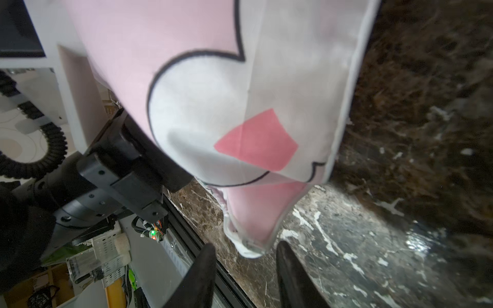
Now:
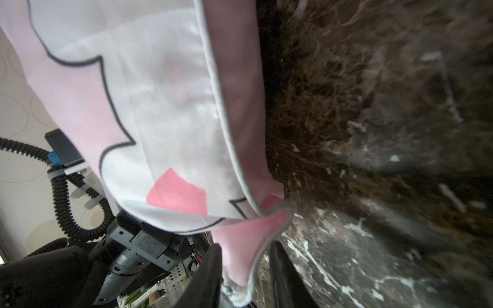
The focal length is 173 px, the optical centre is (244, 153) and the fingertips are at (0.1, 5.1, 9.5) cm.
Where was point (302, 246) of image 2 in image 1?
[312, 216]
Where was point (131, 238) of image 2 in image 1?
[114, 181]
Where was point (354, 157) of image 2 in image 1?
[420, 142]
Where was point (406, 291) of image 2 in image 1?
[416, 260]
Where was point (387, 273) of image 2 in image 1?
[402, 246]
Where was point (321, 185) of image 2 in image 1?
[364, 163]
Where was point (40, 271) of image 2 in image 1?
out of view
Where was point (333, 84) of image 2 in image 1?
[434, 63]
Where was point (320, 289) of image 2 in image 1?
[316, 254]
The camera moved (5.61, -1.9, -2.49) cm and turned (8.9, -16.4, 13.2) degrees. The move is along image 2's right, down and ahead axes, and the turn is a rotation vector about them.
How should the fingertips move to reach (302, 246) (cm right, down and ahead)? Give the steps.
In image 1: (312, 216)
Lens distortion: small
With the camera's turn undone = (312, 216) rotated by (-8.9, 16.4, -13.2) degrees = (408, 236)
Shift in x = 408 - 302 = 106 px
Pixels from centre = 408 - 244 = 164 px
Depth = (focal length * move right - pixels from centre * move ahead) / shift = (173 * 5.61 - 164 * (-2.49)) / 106 = (970.53 - (-408.36)) / 106 = 1378.89 / 106 = 13.0 cm
Right of the camera ≈ 4.4 cm
Down from the camera ≈ 6.6 cm
From the fingertips = (right, down, depth) - fingertips = (4.4, 6.6, 13.0) - (0.1, 5.1, 9.5) = (4.3, 1.5, 3.5) cm
Would the fingertips close on that exact spot? no
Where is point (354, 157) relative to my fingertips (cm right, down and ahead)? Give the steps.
In image 1: (420, 142)
Lens distortion: small
With the camera's turn undone = (420, 142) rotated by (-8.9, 16.4, -13.2) degrees = (551, 105)
Shift in x = 551 - 354 = 197 px
Pixels from centre = 551 - 244 = 307 px
Depth = (focal length * move right - pixels from centre * move ahead) / shift = (173 * 5.61 - 307 * (-2.49)) / 197 = (970.53 - (-764.43)) / 197 = 1734.96 / 197 = 8.8 cm
Right of the camera = (x - centre x) * depth / focal length = (354 - 244) * 8.8 / 173 = 5.6 cm
Down from the camera = (y - centre y) * depth / focal length = (157 - 153) * 8.8 / 173 = 0.2 cm
From the fingertips = (right, down, depth) - fingertips = (5.6, 0.2, 8.8) - (0.1, 5.1, 9.5) = (5.5, -4.9, -0.7) cm
Would the fingertips close on that exact spot? no
